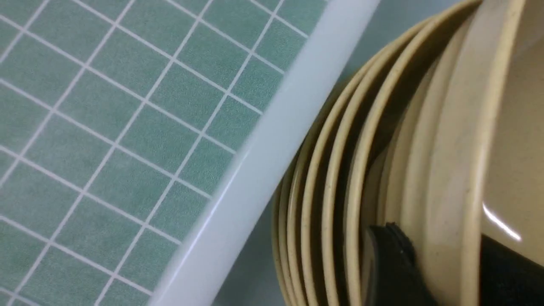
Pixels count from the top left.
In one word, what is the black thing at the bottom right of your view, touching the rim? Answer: Gripper
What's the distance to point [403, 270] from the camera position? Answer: 3.6 inches
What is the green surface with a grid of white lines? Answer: A tiled or checked surface
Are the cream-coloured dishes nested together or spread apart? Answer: They are nested together in a stack.
